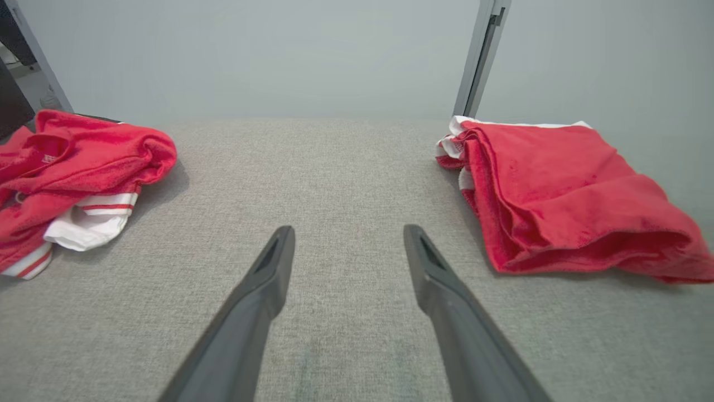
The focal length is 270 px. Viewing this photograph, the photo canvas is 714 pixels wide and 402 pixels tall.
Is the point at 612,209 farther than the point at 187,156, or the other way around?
the point at 187,156

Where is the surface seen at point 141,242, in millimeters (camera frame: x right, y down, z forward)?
(-161, 22, 201)

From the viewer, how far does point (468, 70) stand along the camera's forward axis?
2.087ft

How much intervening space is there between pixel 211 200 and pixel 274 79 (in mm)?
498

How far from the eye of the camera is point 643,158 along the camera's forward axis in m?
0.330

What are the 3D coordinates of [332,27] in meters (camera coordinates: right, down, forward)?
(-0.051, -0.392, 0.567)

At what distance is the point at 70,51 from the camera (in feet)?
1.849

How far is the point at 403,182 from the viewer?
0.260 meters

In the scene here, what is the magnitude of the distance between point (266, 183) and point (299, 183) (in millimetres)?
31

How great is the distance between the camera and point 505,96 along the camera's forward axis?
26.83 inches

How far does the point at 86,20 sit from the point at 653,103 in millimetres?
1368

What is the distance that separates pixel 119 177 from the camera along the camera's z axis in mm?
198

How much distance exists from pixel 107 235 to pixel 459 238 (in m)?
0.262

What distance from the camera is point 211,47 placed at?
1.906ft

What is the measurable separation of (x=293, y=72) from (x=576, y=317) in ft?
2.167

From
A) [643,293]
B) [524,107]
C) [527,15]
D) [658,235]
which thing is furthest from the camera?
[524,107]

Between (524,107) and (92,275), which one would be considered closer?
(92,275)

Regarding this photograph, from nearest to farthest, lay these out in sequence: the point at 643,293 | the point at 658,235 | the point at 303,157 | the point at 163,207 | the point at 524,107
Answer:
1. the point at 658,235
2. the point at 643,293
3. the point at 163,207
4. the point at 303,157
5. the point at 524,107

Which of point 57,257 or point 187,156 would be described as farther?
point 187,156

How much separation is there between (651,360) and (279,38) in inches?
28.12

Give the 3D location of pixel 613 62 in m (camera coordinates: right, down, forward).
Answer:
(0.617, -0.363, 0.622)

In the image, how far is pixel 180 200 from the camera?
0.238 metres

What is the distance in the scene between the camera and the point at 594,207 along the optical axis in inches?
6.45
